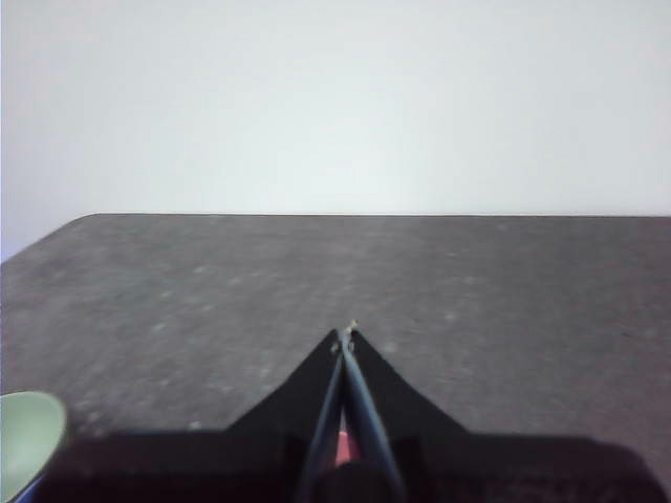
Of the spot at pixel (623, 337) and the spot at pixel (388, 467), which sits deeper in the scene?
The spot at pixel (623, 337).
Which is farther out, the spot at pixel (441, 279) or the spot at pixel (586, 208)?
The spot at pixel (586, 208).
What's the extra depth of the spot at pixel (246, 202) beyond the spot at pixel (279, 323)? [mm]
302mm.
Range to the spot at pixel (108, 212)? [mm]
1012mm.
